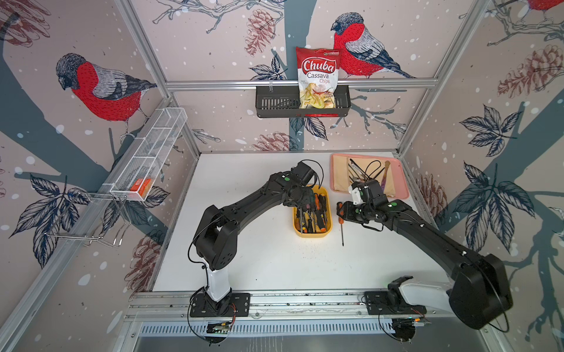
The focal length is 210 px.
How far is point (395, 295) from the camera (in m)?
0.66
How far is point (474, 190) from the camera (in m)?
0.79
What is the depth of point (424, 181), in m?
1.07
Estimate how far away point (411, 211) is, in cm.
57.9
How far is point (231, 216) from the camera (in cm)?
49.2
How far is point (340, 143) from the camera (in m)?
1.24
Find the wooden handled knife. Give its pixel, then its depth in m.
(387, 162), 1.167 m
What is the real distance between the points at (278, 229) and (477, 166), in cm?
80.3
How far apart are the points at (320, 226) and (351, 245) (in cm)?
14.9
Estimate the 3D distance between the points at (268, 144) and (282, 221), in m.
0.48
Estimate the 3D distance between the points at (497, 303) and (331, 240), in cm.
53.3
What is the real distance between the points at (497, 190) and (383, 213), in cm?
43.8
